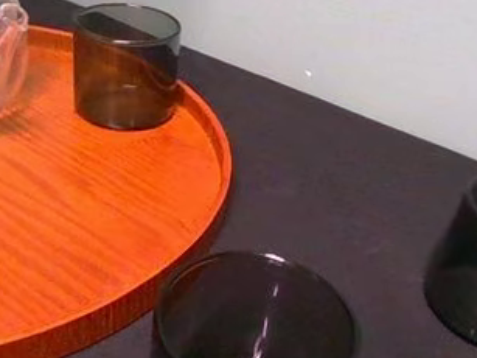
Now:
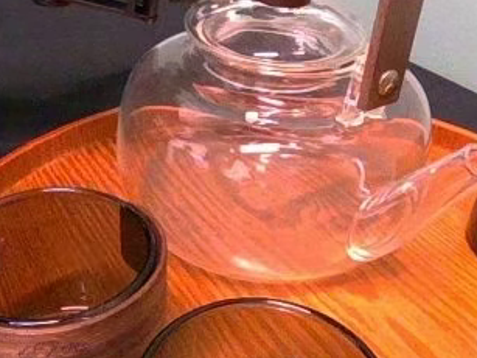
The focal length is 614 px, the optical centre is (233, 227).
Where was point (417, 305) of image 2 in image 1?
[27, 151]
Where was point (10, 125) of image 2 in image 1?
out of view
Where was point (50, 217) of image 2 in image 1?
out of view
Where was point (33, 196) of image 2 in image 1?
out of view
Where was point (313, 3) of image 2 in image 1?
out of view
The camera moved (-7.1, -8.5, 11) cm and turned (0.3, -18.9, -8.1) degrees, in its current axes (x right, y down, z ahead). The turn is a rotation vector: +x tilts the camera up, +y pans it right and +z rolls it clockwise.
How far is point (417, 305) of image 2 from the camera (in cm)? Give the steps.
Same point in image 1: (27, 151)
Lens distortion: small
Corrected for the turn = (27, 151) rotated by (-0.3, 18.9, 8.1) degrees = (248, 145)
Parallax in x = 248 − 417 = -169 px
Pixels from centre = 248 − 233 = 15 px
Depth = (focal length × move right − pixels from centre × move ahead) / parallax = (614 × (-7.1) − 15 × 11) / (-169) = (-4359.4 − 165) / (-169) = -4524.4 / (-169) = 26.8 cm
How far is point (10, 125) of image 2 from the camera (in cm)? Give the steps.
Same point in image 1: out of view, so can't triangulate
Depth ≈ 37.8 cm
